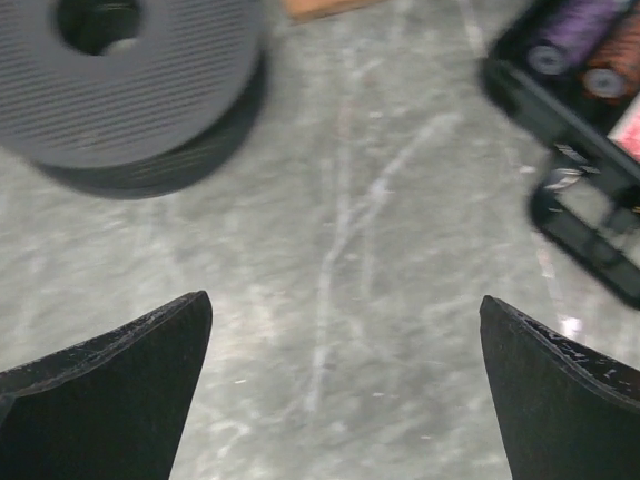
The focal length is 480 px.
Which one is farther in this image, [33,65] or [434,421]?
[434,421]

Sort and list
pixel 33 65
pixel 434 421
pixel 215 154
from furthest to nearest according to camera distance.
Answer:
pixel 215 154
pixel 434 421
pixel 33 65

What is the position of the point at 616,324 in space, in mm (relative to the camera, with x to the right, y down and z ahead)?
(227, 65, 346)

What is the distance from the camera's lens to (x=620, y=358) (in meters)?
0.341

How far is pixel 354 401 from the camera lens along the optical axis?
331mm

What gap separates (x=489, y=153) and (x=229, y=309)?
23.0 cm

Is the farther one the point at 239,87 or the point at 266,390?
the point at 266,390

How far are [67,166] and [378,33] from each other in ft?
0.820

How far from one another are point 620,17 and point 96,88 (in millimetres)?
387

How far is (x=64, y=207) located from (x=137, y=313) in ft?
0.301

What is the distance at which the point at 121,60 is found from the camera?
0.305 m

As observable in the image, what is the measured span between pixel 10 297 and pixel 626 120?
0.463 m

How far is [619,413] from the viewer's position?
0.210 ft

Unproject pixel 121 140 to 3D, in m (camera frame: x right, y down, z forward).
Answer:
(-0.116, -0.058, 0.294)

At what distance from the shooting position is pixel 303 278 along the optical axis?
34.7 centimetres

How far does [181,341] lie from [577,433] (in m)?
0.095

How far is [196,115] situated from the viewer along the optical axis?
29.9cm

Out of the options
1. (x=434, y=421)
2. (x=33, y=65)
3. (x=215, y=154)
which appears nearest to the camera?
(x=33, y=65)

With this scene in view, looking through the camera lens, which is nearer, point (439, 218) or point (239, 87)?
point (239, 87)

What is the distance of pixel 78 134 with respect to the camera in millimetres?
294

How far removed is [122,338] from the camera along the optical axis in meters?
0.107

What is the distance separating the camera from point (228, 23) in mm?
312

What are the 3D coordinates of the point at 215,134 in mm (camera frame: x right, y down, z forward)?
(-73, -75, 349)
